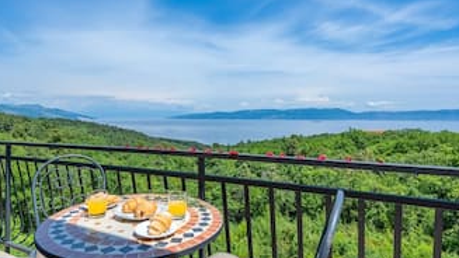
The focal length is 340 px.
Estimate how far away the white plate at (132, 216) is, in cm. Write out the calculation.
Edges: (114, 210), (165, 210)
Real size ≈ 25.0 cm
Size in pixels = 165 - 114 = 51 px
Depth = focal length · real size / size in pixels = 340 · 25.0 / 51 = 166.7 cm
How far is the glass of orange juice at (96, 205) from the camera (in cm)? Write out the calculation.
Edges: (96, 192), (96, 216)
Real size ≈ 12.2 cm
Size in pixels = 216 - 192 = 24 px
Depth = focal length · real size / size in pixels = 340 · 12.2 / 24 = 172.8 cm
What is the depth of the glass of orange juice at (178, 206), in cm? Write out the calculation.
Edges: (177, 191), (177, 219)
Real size ≈ 13.5 cm
Size in pixels = 219 - 191 = 28 px
Depth = focal length · real size / size in pixels = 340 · 13.5 / 28 = 163.9 cm
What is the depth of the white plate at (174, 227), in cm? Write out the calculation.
Edges: (133, 228), (181, 227)
Real size ≈ 20.3 cm
Size in pixels = √((181 - 133)² + (228 - 227)²) = 48 px
Depth = focal length · real size / size in pixels = 340 · 20.3 / 48 = 143.8 cm
